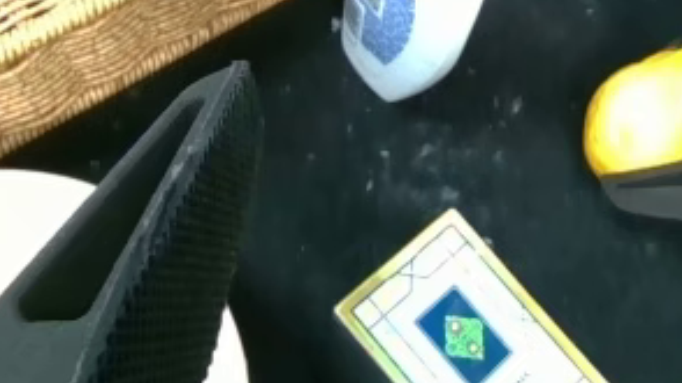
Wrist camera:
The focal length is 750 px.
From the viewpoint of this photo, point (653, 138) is 28.2 centimetres away.
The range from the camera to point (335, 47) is 33.9 centimetres.
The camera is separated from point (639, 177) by 28.9 centimetres.
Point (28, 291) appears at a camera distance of 8.4 centimetres.
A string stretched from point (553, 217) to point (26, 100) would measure 21.2 centimetres.
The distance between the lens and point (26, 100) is 29.4 centimetres.
